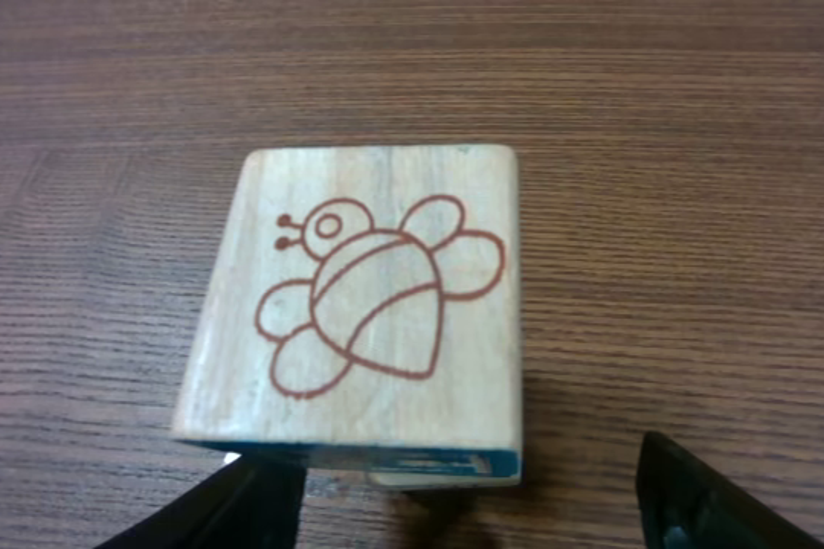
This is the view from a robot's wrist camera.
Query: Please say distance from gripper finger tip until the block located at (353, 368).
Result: 2.2 inches
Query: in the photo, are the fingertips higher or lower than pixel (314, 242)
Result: lower
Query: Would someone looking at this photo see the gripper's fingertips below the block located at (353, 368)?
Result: yes
